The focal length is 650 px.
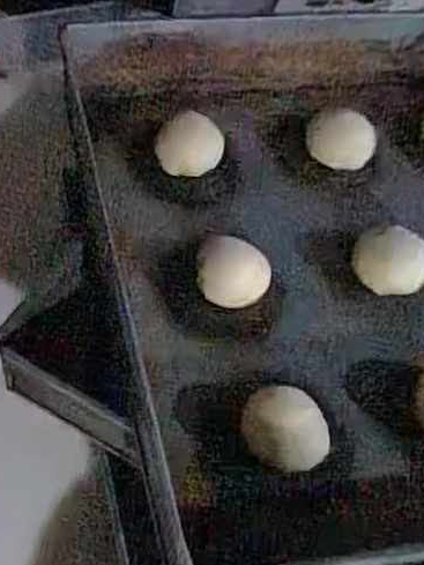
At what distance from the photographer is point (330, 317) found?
1.567 feet

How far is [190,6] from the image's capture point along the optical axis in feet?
1.63

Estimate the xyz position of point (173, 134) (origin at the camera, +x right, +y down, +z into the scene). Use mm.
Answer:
(-31, -110, 500)

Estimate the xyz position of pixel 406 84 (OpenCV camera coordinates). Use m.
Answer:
(0.164, -0.168, 0.611)

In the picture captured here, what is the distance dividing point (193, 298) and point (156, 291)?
2.6cm

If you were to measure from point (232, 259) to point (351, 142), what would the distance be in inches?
6.02

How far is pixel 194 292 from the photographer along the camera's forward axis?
17.52 inches

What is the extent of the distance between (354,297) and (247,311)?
9.2 cm

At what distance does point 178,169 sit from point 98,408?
0.20 meters

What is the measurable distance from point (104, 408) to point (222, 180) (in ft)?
0.67

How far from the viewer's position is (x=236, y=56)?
55.0 centimetres

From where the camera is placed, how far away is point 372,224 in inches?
20.08

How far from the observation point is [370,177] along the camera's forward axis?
0.54m

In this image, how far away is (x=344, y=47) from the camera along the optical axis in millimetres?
566

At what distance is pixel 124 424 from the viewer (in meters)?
0.39

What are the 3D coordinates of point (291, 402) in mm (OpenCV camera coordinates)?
(45, 70, 379)

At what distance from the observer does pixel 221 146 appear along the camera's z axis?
498 mm
